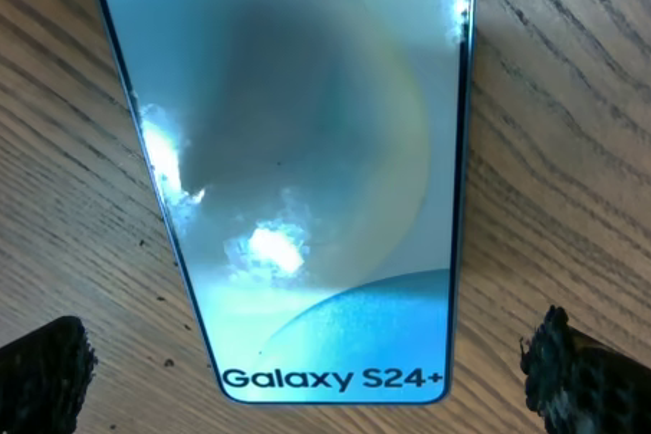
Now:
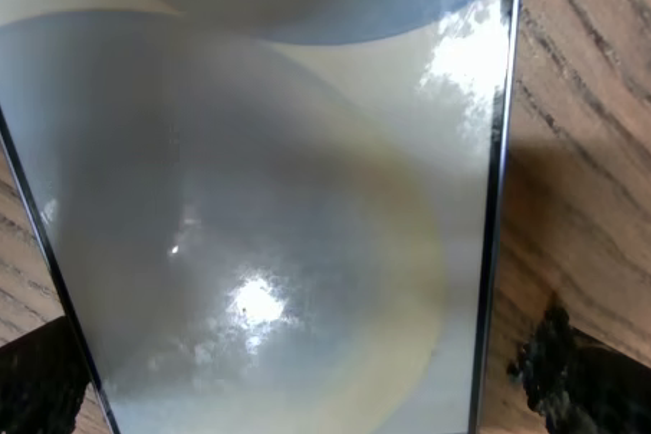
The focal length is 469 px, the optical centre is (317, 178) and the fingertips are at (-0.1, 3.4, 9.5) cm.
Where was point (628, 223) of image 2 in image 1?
[583, 101]
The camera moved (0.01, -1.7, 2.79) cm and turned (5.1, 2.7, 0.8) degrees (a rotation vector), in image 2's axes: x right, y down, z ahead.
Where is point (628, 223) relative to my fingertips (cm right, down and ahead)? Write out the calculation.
Same point in image 1: (583, 101)
Lens distortion: small
With the camera's turn undone = (583, 101) rotated by (-5.1, -2.7, -0.8) degrees = (551, 141)
Parallax in y = 141 - 223 = -82 px
Pixels from centre = 141 - 178 = -37 px
Depth = (focal length * move down - pixels from centre * move ahead) / parallax = (469 * (-1.7) - (-37) * 2.79) / (-82) = (-797.3 - (-103.23)) / (-82) = -694.07 / (-82) = 8.5 cm
Right of the camera = (x - centre x) * depth / focal length = (628 - 317) * 8.5 / 469 = 5.6 cm
Down from the camera = (y - centre y) * depth / focal length = (223 - 178) * 8.5 / 469 = 0.8 cm
From the fingertips = (right, down, depth) - fingertips = (5.6, 0.8, 8.5) - (-0.1, 3.4, 9.5) = (5.7, -2.6, -1.0) cm
Would closing now pinch that exact spot? no
